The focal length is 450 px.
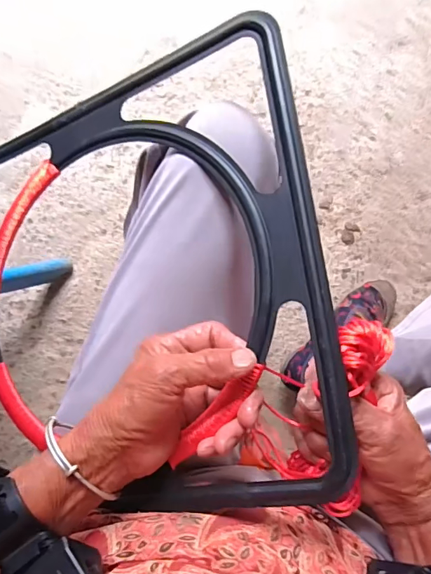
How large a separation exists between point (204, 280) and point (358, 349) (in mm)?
120

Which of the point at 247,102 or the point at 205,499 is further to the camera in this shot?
the point at 247,102

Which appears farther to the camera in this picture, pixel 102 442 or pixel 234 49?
pixel 234 49

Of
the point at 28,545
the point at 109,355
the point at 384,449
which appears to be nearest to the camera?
the point at 28,545

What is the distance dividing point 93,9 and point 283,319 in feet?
2.161

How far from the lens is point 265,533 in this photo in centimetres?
28.4

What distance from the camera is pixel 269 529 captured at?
11.24 inches

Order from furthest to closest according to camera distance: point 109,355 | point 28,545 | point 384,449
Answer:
1. point 109,355
2. point 384,449
3. point 28,545

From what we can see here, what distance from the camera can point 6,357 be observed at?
29.39 inches

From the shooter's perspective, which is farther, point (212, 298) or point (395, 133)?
point (395, 133)

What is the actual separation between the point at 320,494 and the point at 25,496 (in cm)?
18.0

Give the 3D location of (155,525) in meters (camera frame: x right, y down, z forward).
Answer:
(-0.042, 0.168, 0.285)

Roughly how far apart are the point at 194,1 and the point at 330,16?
24.0cm

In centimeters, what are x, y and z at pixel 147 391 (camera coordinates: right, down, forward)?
(-4.2, 6.5, 26.1)

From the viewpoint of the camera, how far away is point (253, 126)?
35.6 cm

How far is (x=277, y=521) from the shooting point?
290 mm

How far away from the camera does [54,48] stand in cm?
88.6

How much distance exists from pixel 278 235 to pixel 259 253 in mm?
16

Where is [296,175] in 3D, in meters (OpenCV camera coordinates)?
(0.051, -0.067, 0.308)

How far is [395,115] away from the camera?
85.0cm

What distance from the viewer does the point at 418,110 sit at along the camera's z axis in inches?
33.66

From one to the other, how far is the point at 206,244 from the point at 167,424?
0.443ft

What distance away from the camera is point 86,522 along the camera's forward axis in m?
0.291
